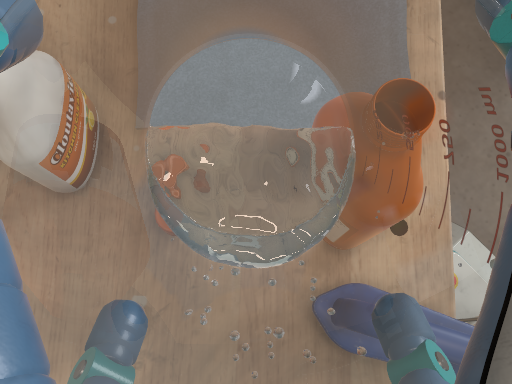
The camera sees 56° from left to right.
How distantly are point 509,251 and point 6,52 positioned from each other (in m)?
0.085

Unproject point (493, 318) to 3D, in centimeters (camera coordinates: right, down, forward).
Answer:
(2.5, 1.3, 5.0)

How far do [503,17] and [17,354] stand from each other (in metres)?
0.087

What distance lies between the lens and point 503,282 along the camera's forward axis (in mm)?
52

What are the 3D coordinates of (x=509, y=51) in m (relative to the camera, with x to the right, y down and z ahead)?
(0.041, -0.023, 0.077)

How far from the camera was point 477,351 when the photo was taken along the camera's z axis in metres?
0.049

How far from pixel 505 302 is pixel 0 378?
5.1 centimetres

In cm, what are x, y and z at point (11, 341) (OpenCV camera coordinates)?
(-2.4, 1.5, 4.8)

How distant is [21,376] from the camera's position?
0.153ft

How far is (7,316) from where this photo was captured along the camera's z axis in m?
0.049

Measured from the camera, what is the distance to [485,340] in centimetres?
4.9

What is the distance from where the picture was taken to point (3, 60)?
3.33 inches

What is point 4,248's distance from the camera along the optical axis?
5.5 centimetres

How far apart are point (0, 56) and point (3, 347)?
54mm

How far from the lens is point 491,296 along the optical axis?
0.053 metres

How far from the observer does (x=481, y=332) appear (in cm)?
5.0
